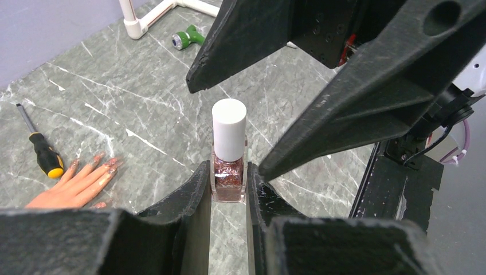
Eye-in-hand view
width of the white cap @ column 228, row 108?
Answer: Roughly 1.4 cm.
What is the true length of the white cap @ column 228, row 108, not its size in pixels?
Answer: I'd put the white cap @ column 228, row 108 at 3.2 cm.
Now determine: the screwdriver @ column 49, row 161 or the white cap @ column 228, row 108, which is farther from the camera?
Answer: The screwdriver.
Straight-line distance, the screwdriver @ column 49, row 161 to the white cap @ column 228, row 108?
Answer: Estimated: 42.4 cm.
